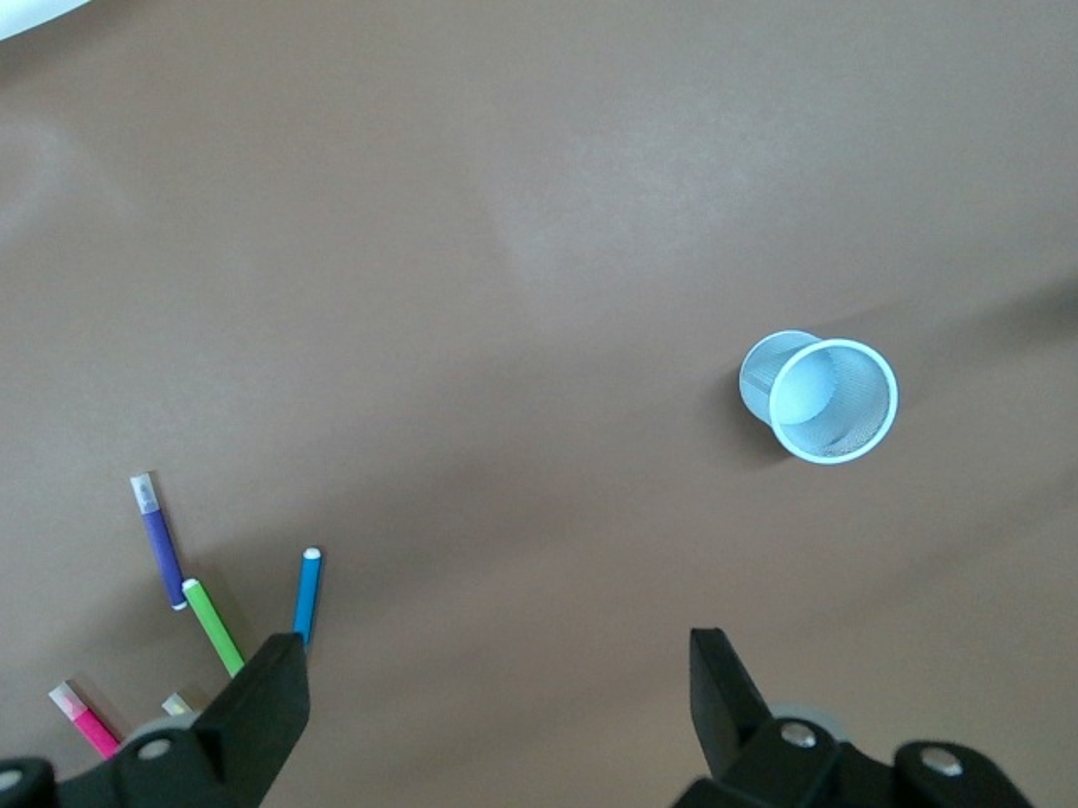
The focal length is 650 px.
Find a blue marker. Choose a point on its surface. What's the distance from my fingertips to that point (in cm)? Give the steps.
Where the fingertips would meet: at (499, 643), depth ≈ 16.4 cm
Blue marker: at (144, 487), depth ≈ 58.8 cm
Ahead = object depth - fingertip depth = 58.8 - 16.4 = 42.4 cm
Right of the fingertips ≈ -35.2 cm
Down from the fingertips ≈ 1.4 cm
Straight-line distance = √(ahead² + right² + down²) = √(42.4² + (-35.2)² + 1.4²) = 55.1 cm
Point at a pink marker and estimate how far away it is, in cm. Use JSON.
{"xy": [69, 702], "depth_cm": 63.2}
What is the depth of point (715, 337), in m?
0.55
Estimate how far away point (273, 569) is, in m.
0.61
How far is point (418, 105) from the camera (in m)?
0.52
